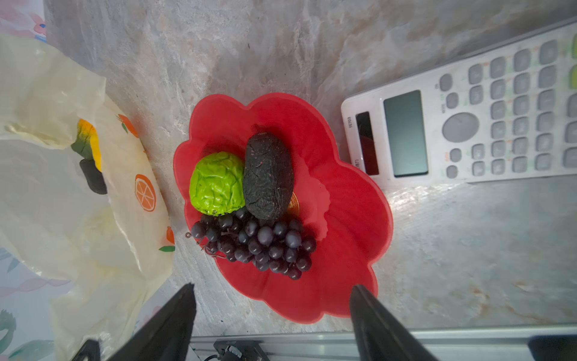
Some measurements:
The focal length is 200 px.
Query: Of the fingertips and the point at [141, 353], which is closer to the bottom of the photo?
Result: The point at [141, 353] is nearer the bottom of the photo than the fingertips.
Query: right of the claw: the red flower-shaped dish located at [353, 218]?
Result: Yes.
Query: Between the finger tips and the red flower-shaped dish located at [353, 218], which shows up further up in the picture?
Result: In the picture, the red flower-shaped dish located at [353, 218] appears further up.
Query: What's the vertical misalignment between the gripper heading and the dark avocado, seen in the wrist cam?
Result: Offset is 0.3 inches up.
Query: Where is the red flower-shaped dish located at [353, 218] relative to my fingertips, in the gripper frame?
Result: Shift 3.1 inches right, 1.1 inches down and 3.6 inches forward.
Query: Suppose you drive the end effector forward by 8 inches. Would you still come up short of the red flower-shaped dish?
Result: No.
